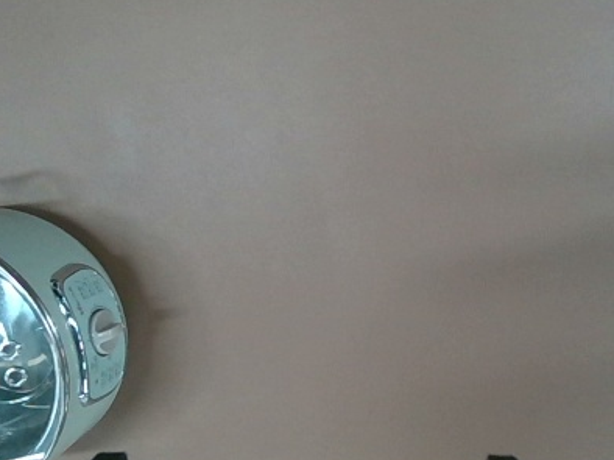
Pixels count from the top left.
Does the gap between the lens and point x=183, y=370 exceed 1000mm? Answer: No.
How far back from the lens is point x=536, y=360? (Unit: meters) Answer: 0.57m.
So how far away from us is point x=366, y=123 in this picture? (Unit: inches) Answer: 22in.
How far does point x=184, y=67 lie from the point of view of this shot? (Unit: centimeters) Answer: 58cm.
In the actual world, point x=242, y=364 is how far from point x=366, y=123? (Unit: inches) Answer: 11in.
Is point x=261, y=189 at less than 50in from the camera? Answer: Yes.
